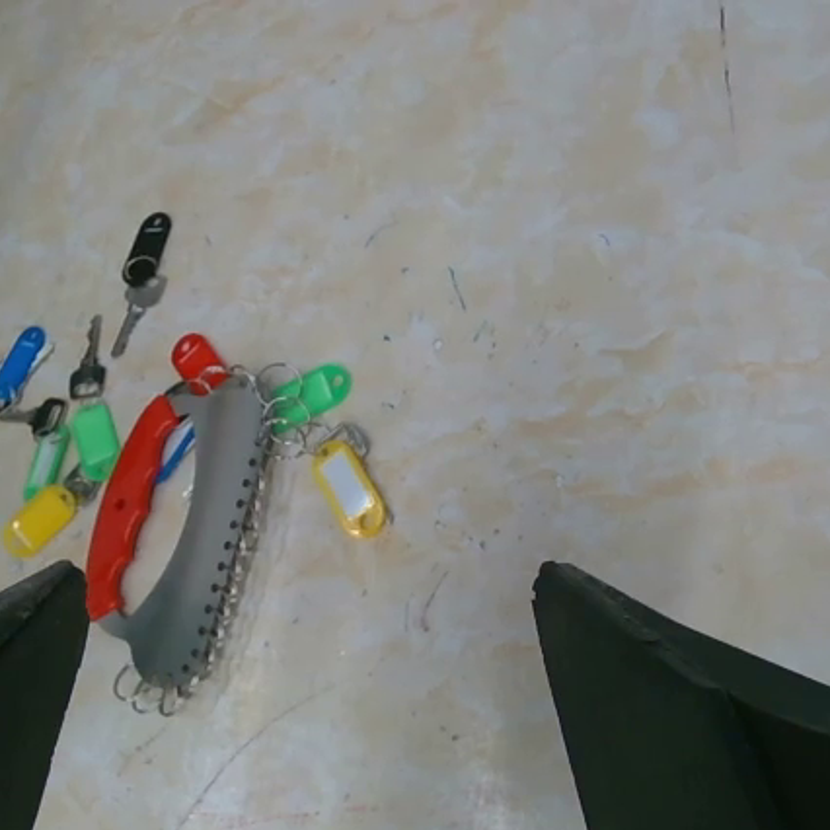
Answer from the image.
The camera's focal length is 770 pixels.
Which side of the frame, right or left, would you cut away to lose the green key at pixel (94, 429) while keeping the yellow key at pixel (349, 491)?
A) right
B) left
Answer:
B) left
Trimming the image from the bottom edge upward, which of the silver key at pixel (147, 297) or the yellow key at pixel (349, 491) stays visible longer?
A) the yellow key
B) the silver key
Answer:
B) the silver key
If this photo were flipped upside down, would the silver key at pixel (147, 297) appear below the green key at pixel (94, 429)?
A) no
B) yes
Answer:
B) yes
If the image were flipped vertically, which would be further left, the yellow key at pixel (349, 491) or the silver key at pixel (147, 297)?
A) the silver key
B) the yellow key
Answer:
A) the silver key
